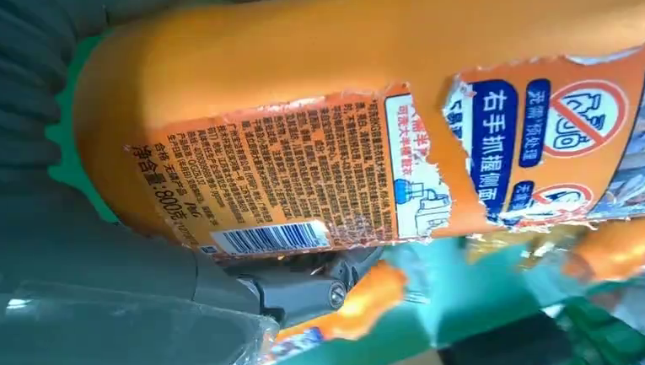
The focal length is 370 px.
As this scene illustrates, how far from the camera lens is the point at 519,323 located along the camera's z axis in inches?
28.06

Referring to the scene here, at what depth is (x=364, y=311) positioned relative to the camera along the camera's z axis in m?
0.34

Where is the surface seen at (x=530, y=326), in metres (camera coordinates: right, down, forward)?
(0.401, 0.278, 0.705)

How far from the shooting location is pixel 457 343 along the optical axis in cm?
71.6

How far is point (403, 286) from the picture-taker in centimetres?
36.5

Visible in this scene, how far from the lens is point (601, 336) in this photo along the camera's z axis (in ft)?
8.22

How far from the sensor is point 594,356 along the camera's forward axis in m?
2.46

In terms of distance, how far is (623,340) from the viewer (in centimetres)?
246.5

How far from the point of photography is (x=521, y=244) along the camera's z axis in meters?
0.48

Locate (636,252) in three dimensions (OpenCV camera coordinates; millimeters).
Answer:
(383, 86, 452)

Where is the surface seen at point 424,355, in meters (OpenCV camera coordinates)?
(0.199, 0.338, 0.709)

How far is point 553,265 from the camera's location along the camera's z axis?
569 mm
